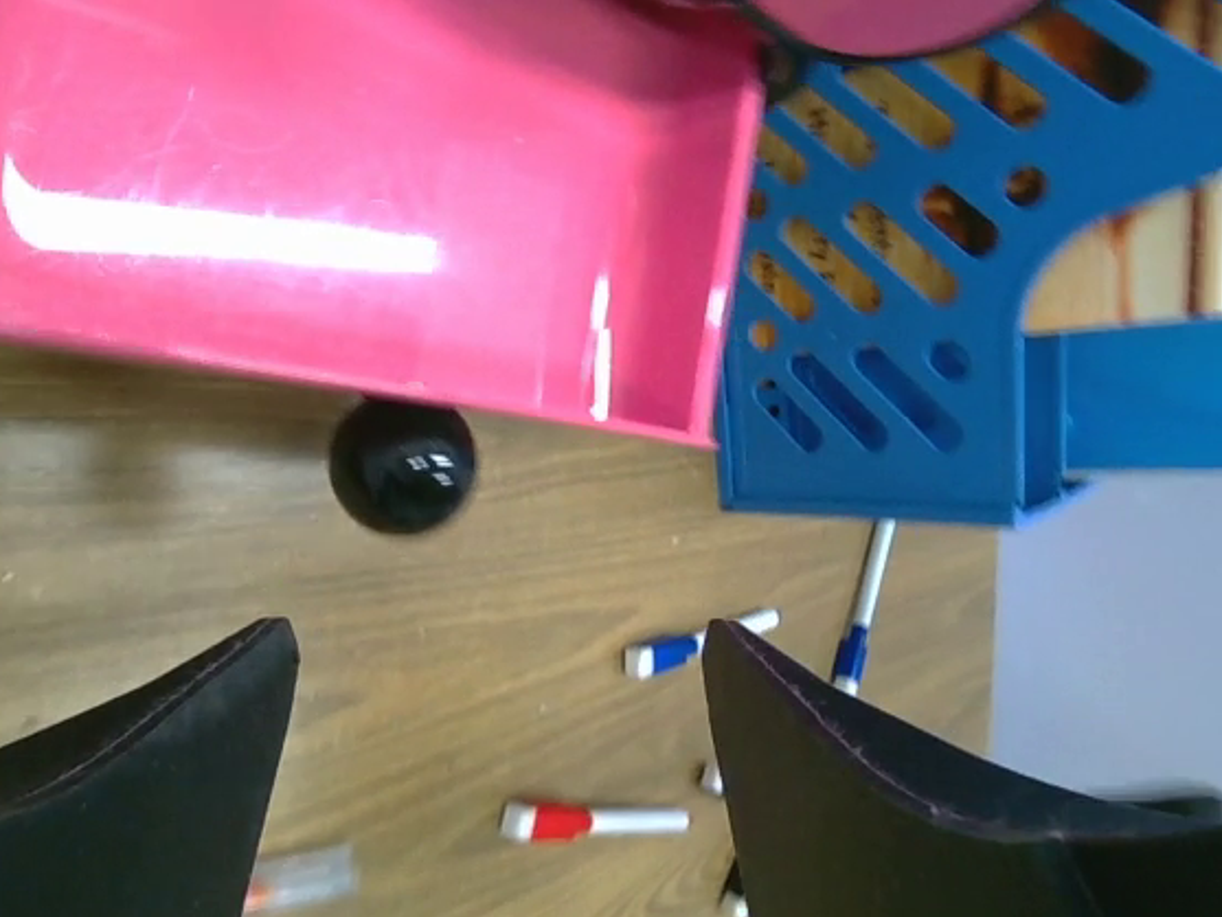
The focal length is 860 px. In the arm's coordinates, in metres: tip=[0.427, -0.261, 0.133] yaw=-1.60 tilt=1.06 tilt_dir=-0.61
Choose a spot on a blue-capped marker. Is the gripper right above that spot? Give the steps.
Blue-capped marker: pixel (657, 654)
Spot straight below the gripper: (205, 585)
Offset right in the picture ~ 0.183 m
Offset up in the picture ~ -0.043 m
Picture right, in the arm's axes = (cos(yaw), sin(yaw)) = (cos(-1.60), sin(-1.60)) = (-0.029, -1.000)
Picture up, in the arm's axes = (-sin(yaw), cos(yaw)) = (1.000, -0.029)
Move = offset right * picture right + offset up * picture up = 0.183 * (-0.029, -1.000) + (-0.043) * (1.000, -0.029) = (-0.048, -0.182) m
Goal = tip + move = (0.427, -0.261) + (-0.048, -0.182) = (0.379, -0.443) m
Distance to move = sqrt((-0.048)**2 + (-0.182)**2) = 0.188 m
Lined up (within 0.02 m)? 0.188 >= 0.02, so no
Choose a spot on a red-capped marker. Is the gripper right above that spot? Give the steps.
Red-capped marker: pixel (525, 823)
Spot straight below the gripper: (205, 585)
Offset right in the picture ~ 0.111 m
Offset up in the picture ~ -0.095 m
Picture right, in the arm's axes = (cos(yaw), sin(yaw)) = (cos(-1.60), sin(-1.60)) = (-0.029, -1.000)
Picture up, in the arm's axes = (-sin(yaw), cos(yaw)) = (1.000, -0.029)
Move = offset right * picture right + offset up * picture up = 0.111 * (-0.029, -1.000) + (-0.095) * (1.000, -0.029) = (-0.098, -0.108) m
Goal = tip + move = (0.427, -0.261) + (-0.098, -0.108) = (0.329, -0.369) m
Distance to move = sqrt((-0.098)**2 + (-0.108)**2) = 0.146 m
Lined up (within 0.02 m)? 0.146 >= 0.02, so no
